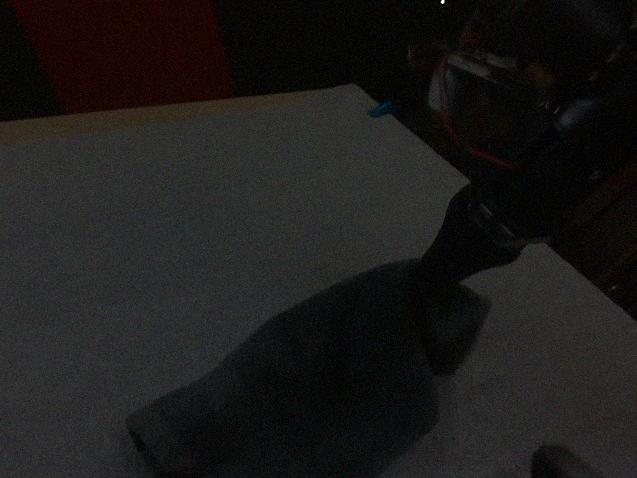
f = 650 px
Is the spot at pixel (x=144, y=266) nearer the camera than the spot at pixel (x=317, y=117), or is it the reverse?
spot at pixel (x=144, y=266)
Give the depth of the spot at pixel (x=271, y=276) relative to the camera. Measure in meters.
0.421
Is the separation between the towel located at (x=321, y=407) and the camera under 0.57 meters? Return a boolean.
true
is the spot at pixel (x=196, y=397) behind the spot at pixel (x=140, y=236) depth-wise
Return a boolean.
false
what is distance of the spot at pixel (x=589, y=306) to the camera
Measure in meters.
0.475
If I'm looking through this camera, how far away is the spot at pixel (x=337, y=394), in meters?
0.356
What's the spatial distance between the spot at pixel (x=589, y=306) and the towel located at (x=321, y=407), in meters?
0.236
